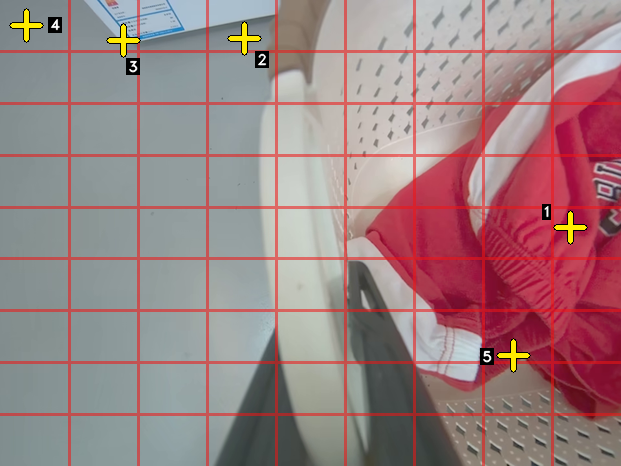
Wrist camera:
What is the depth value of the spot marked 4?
The spot marked 4 sits about 0.409 meters away.
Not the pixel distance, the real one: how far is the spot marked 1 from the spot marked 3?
Somewhere around 0.495 meters.
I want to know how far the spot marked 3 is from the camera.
Roughly 0.392 meters.
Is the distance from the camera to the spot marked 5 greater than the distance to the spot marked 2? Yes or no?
no
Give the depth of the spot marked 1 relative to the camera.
That's 0.125 meters.
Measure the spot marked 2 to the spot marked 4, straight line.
About 0.286 meters, straight-line.
